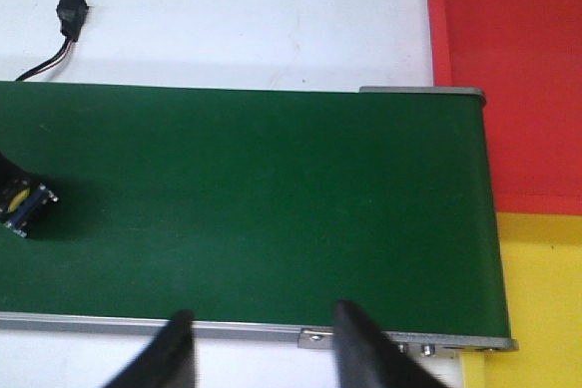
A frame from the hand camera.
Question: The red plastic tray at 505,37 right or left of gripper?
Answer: right

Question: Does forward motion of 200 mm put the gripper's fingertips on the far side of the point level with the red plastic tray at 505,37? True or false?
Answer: false

